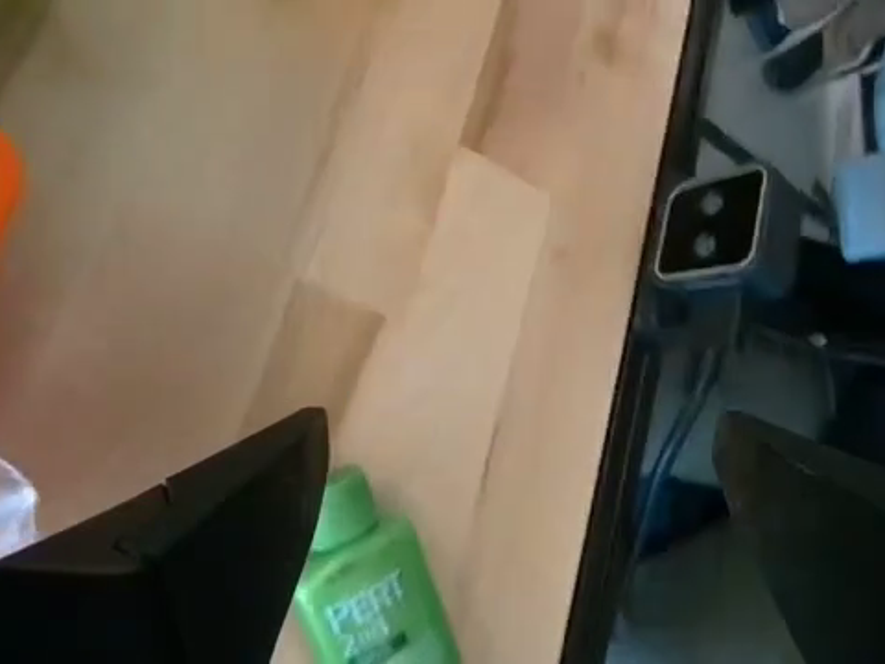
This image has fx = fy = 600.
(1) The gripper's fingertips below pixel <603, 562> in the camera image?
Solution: No.
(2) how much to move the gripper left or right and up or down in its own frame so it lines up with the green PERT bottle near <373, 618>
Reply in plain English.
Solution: The sideways and vertical offset from the gripper's axis to the green PERT bottle near <373, 618> is 36 mm left and 74 mm down.
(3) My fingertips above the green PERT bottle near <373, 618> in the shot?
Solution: Yes.
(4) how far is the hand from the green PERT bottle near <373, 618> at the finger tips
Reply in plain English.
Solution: The straight-line distance between the gripper tips and the green PERT bottle near <373, 618> is 89 mm.
